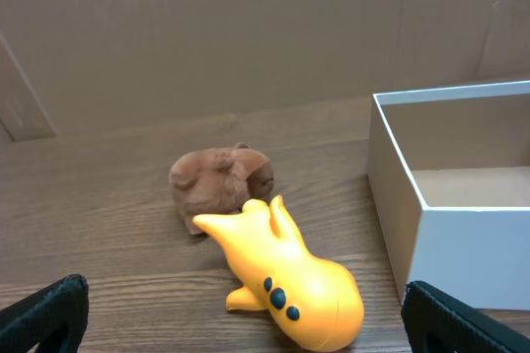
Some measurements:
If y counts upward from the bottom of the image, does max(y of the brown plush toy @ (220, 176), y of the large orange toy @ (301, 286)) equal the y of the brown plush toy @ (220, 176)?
Yes
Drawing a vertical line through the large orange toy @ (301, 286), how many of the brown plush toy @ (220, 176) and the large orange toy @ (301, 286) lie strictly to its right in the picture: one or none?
None
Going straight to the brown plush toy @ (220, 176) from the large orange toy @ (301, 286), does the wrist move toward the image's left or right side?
Left
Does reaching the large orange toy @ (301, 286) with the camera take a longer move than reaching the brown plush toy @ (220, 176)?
No
